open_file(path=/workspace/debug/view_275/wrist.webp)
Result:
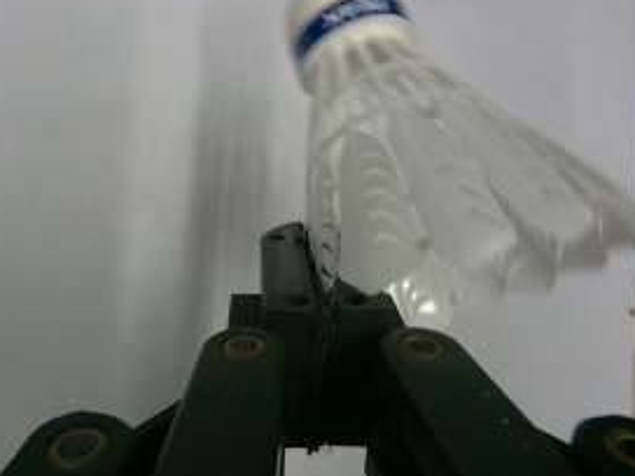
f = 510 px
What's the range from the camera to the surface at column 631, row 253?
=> around 20.7 centimeters
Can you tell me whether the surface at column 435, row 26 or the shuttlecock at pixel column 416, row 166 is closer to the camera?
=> the shuttlecock at pixel column 416, row 166
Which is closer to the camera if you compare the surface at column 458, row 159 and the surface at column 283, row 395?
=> the surface at column 283, row 395
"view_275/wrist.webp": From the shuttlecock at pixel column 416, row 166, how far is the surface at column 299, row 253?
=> around 3.1 centimeters
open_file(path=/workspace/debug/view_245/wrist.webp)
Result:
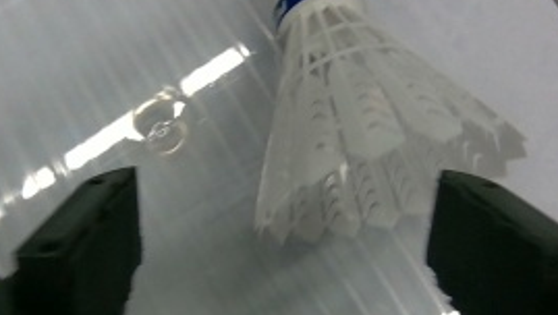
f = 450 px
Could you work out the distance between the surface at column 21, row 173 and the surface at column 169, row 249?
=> around 6.0 centimeters
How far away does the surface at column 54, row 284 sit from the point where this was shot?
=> around 6.5 centimeters
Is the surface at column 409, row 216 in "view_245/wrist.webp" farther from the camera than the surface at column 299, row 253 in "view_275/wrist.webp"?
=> yes
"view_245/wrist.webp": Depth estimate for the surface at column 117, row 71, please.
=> around 15.5 centimeters
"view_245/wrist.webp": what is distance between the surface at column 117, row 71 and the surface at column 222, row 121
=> around 4.2 centimeters
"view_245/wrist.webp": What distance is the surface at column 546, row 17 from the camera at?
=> around 15.2 centimeters
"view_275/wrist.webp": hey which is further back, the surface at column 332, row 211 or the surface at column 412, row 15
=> the surface at column 412, row 15
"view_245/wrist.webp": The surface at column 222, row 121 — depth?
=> around 15.2 centimeters
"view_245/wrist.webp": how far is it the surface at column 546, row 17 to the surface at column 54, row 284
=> around 16.0 centimeters
